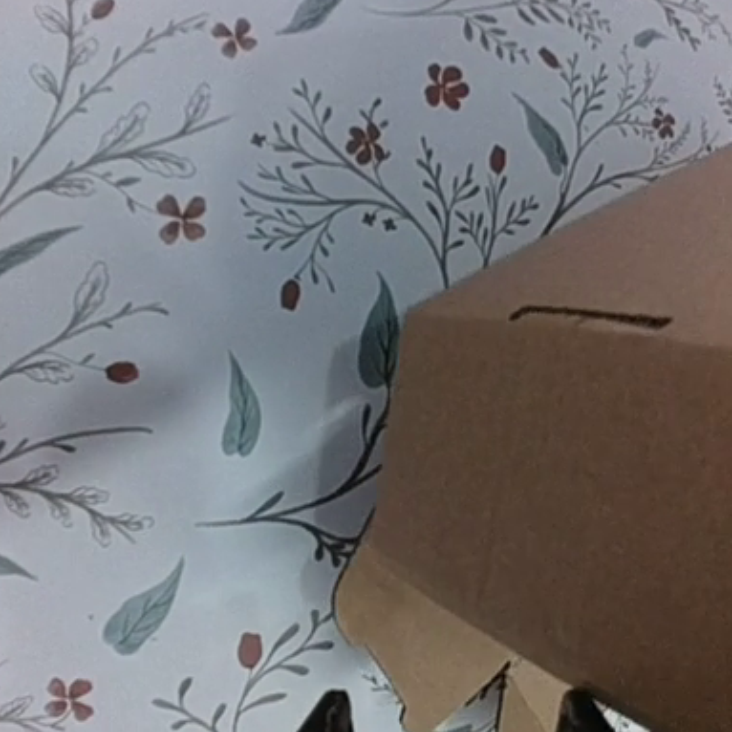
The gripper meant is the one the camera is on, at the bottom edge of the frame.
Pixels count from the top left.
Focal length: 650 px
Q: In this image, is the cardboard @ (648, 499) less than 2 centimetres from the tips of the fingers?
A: No
